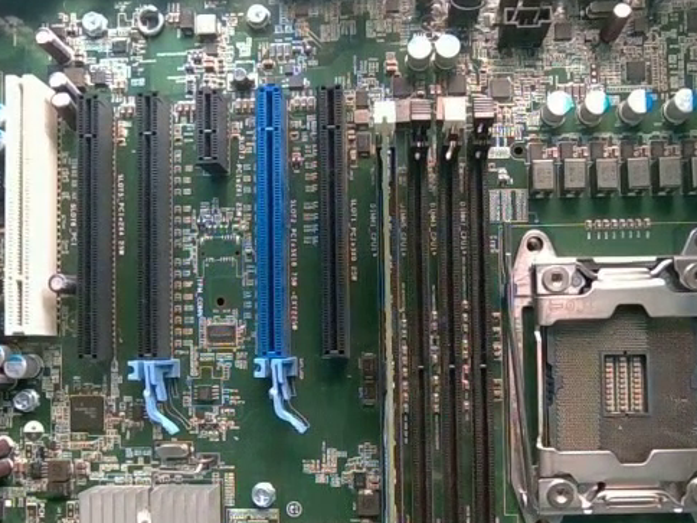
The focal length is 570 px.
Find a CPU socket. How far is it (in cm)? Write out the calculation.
Position in the image: (632, 417)
Opposite edges: (633, 258), (637, 513)
Apparent span = √((637 - 633)² + (513 - 258)²) = 255 px
Actual span ≈ 8.3 cm
Depth = focal length · actual span / apparent span = 570 · 8.3 / 255 = 18.6 cm
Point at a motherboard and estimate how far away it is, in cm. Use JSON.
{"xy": [331, 277], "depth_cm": 18.9}
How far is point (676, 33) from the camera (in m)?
0.19
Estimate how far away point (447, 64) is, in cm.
19.0
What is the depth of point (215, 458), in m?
0.19
